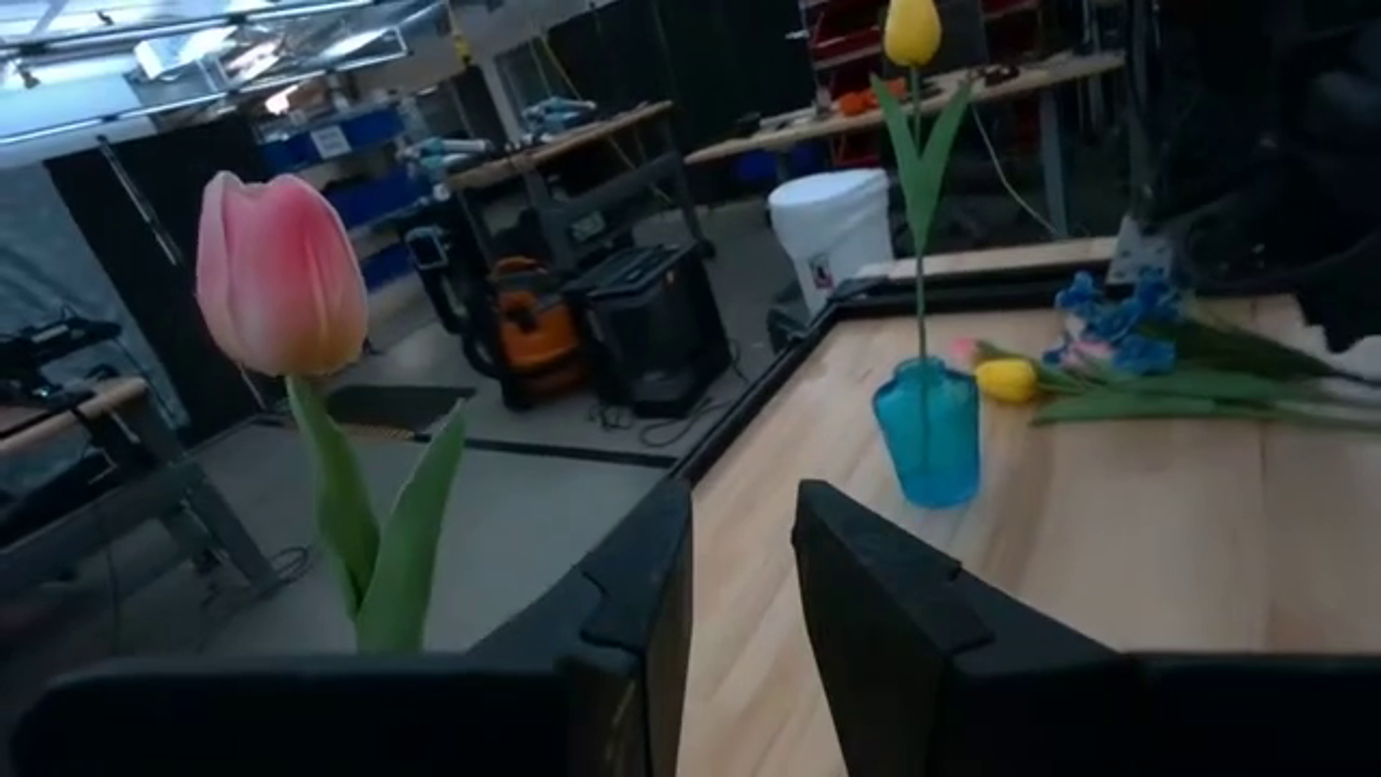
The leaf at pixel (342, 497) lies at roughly 16.9 cm from the camera.
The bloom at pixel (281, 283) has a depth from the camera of 15.2 cm.
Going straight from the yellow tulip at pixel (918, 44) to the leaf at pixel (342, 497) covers 24.7 cm.
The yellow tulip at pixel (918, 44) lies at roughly 25.9 cm from the camera.
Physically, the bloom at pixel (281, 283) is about 4.5 cm in length.
